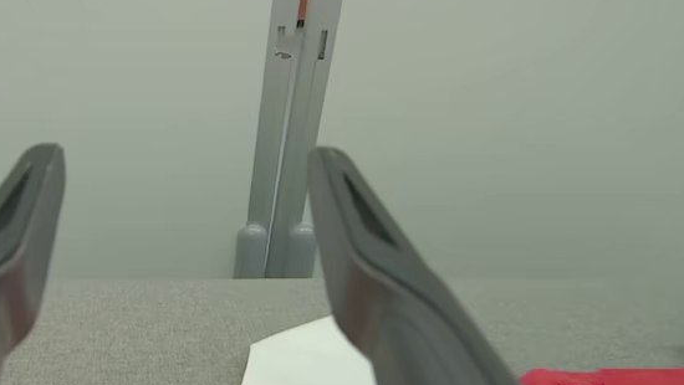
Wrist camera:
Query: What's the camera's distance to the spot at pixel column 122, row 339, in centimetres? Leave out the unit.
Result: 40.5
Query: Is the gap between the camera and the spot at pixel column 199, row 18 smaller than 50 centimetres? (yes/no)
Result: no
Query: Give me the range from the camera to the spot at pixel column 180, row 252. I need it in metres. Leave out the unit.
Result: 0.797
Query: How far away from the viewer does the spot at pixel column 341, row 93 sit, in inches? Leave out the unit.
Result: 29.6
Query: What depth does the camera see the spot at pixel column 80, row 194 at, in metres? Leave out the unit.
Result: 0.708
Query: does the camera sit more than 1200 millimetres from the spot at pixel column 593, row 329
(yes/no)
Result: no
